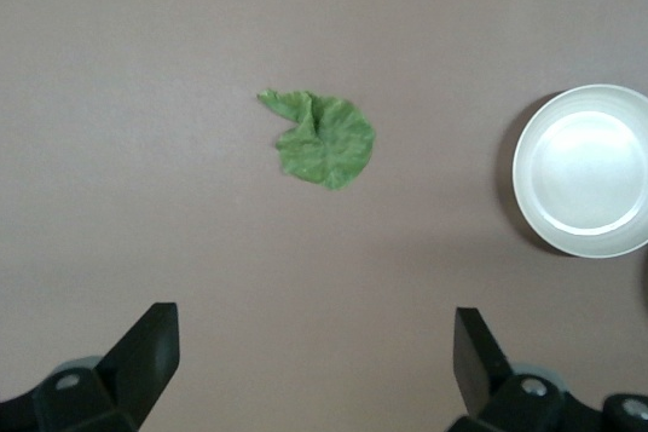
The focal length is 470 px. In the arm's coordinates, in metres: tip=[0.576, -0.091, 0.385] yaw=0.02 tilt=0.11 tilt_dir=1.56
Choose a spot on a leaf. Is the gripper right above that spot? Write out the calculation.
Leaf: at (325, 153)
Spot straight below the gripper: (338, 211)
Gap right in the image ≈ -0.014 m
Gap up in the image ≈ 0.069 m
Image right, in the arm's axes = (cos(yaw), sin(yaw)) = (cos(0.02), sin(0.02)) = (1.000, 0.020)
Image up, in the arm's axes = (-sin(yaw), cos(yaw)) = (-0.020, 1.000)
Move = gap right × image right + gap up × image up = -0.014 × (1.000, 0.020) + 0.069 × (-0.020, 1.000) = (-0.015, 0.069) m
New position = tip + move = (0.576, -0.091) + (-0.015, 0.069) = (0.561, -0.022) m
Distance to move = √((-0.015)² + 0.069²) = 0.071 m
Lined up (within 0.02 m)? 0.071 ≥ 0.02, so no
